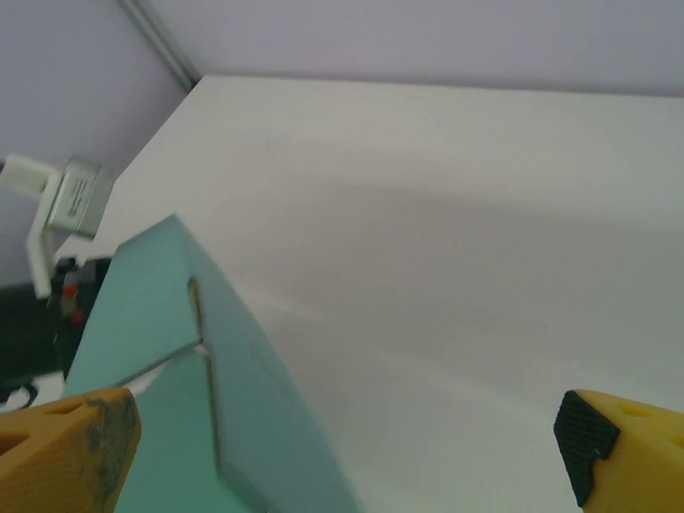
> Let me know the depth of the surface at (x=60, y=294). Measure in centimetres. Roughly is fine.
The camera is 24 centimetres from the surface at (x=60, y=294).
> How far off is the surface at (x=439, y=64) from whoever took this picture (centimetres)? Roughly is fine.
I'd estimate 53 centimetres.
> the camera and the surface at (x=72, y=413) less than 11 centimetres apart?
Yes.
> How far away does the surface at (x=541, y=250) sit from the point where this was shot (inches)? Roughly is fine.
I'd estimate 15 inches.
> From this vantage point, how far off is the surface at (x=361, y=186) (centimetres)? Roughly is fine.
About 50 centimetres.
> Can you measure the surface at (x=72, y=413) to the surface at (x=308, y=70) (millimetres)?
I get 645 millimetres.
